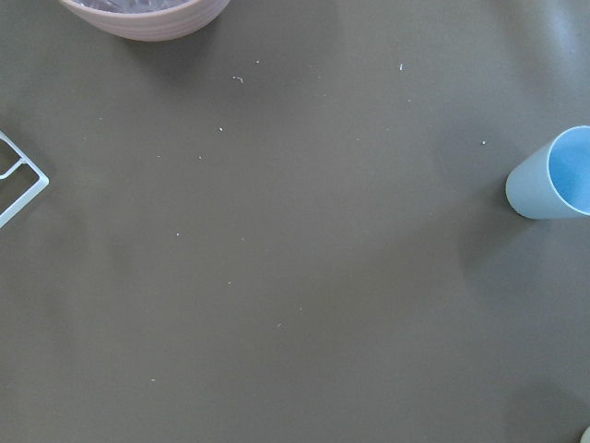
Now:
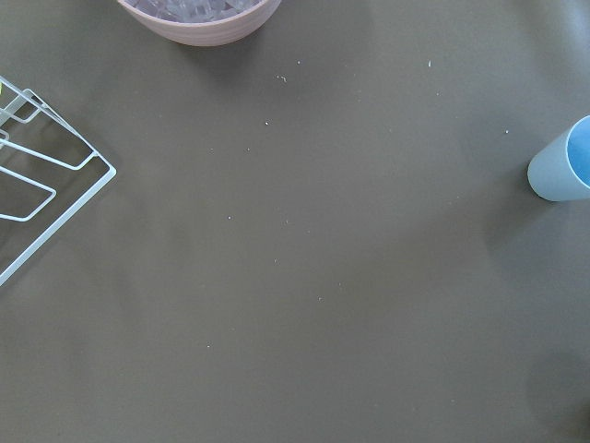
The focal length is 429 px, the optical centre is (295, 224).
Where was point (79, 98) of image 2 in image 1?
[7, 97]
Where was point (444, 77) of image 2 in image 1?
[417, 82]
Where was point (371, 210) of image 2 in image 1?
[335, 227]
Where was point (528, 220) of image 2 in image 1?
[506, 238]
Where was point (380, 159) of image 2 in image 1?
[346, 170]
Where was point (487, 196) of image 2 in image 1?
[462, 212]
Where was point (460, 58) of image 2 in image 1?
[434, 62]
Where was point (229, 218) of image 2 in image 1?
[176, 235]
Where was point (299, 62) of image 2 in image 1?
[258, 61]
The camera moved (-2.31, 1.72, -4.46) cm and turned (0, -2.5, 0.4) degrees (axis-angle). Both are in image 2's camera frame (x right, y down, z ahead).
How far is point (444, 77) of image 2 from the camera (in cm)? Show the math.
In image 1: (417, 82)
Lens distortion: small
Without the rotation = (417, 82) rotated by (0, 2.5, -0.4) degrees = (436, 79)
Shift in x = 436 - 444 = -8 px, too small to triangulate
Estimated depth ≈ 47.6 cm
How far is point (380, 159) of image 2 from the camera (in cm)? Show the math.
In image 1: (346, 170)
Lens distortion: small
Without the rotation = (346, 170) rotated by (0, 2.5, -0.4) degrees = (365, 169)
Shift in x = 365 - 380 = -15 px
Pixels from centre = 365 - 295 = 70 px
Depth = (focal length · move right - pixels from centre · move ahead) / shift = (429 · (-2.31) - 70 · (-4.46)) / (-15) = (-990.99 - (-312.2)) / (-15) = -678.79 / (-15) = 45.3 cm
